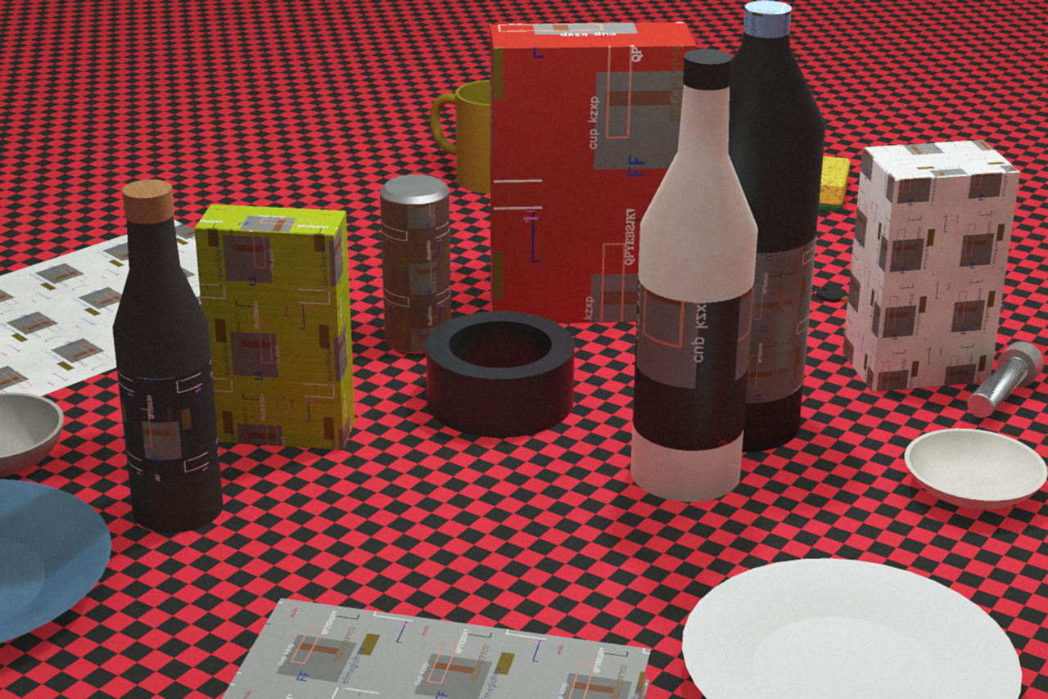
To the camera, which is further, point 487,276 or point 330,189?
point 330,189

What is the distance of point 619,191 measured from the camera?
4.603ft

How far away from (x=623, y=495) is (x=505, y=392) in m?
0.12

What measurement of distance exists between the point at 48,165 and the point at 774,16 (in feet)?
2.85

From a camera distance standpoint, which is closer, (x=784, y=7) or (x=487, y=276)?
(x=784, y=7)

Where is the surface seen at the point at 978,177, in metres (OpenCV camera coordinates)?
(0.326, -0.124, 1.285)

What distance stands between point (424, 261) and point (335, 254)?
166 mm

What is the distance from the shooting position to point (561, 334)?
133.0cm

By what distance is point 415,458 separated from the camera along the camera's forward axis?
1.26m

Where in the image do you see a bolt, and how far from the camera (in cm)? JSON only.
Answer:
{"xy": [1007, 377], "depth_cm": 132.6}

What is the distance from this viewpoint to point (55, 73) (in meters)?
2.00

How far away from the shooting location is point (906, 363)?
1347 millimetres

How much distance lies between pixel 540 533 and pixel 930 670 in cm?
27.1

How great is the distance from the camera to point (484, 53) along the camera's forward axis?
81.77 inches

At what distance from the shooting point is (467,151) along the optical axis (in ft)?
5.54

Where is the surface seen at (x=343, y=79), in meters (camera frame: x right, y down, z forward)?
(-0.201, -0.300, 1.991)

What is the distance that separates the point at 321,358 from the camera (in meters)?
1.24
